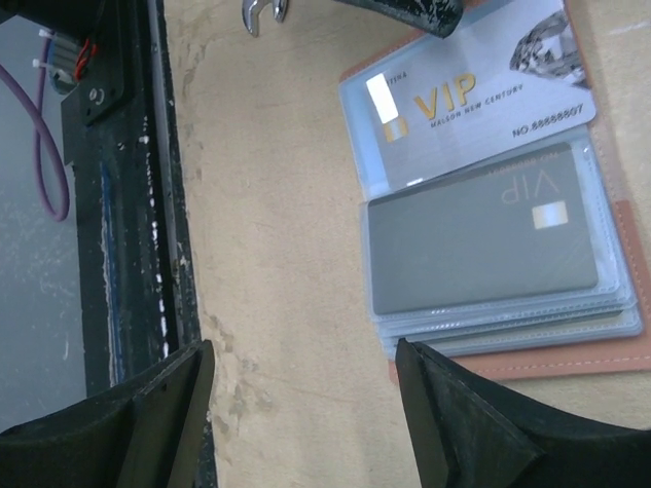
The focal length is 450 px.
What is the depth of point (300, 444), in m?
0.24
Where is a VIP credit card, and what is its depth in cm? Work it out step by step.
Pixel: (480, 236)
Opposite edges: (369, 245), (585, 214)
Span in the image = sqrt((585 - 369)^2 + (245 - 214)^2) = 218 px
Actual span: about 8.4 cm
Depth = focal length * actual span / span in the image = 450 * 8.4 / 218 = 17.3 cm
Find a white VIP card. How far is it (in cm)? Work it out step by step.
Pixel: (480, 91)
Opposite edges: (350, 129), (576, 48)
Span in the image = sqrt((576 - 350)^2 + (129 - 48)^2) = 240 px
Actual span: about 9.7 cm
Depth = focal length * actual span / span in the image = 450 * 9.7 / 240 = 18.2 cm
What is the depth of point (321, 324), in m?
0.24
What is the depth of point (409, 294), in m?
0.19
